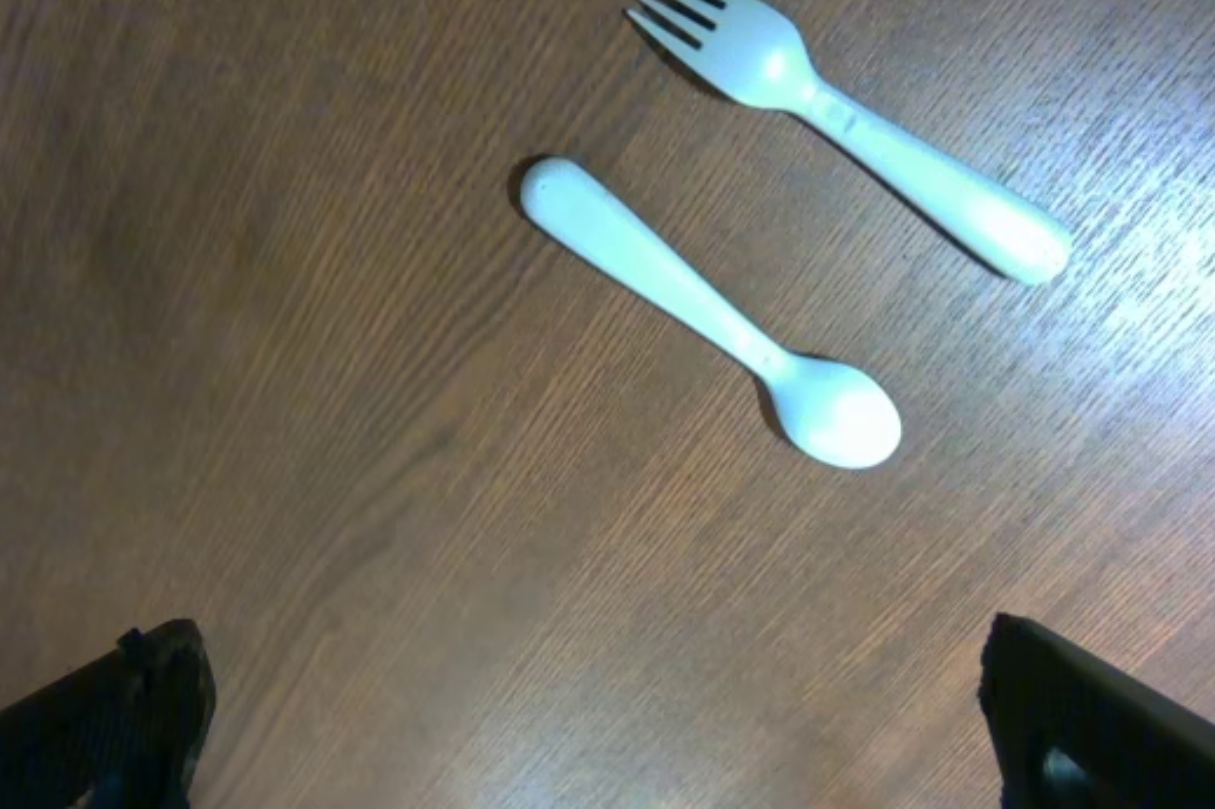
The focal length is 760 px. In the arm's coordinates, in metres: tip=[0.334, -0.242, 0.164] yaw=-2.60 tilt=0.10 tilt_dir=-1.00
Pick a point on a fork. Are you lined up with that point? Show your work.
Fork: pixel (737, 43)
Where the gripper would land: (581, 320)
Error right in the image: about 0.044 m
Error up in the image: about 0.085 m
Image right, in the arm's axes = (cos(yaw), sin(yaw)) = (cos(-2.60), sin(-2.60)) = (-0.857, -0.516)
Image up, in the arm's axes = (-sin(yaw), cos(yaw)) = (0.516, -0.857)
Move = error right * image right + error up * image up = 0.044 * (-0.857, -0.516) + 0.085 * (0.516, -0.857) = (0.006, -0.096) m
New position = tip + move = (0.334, -0.242) + (0.006, -0.096) = (0.340, -0.338) m
Distance to move = sqrt(0.006^2 + (-0.096)^2) = 0.096 m
Lined up (within 0.02 m)? 0.096 >= 0.02, so no
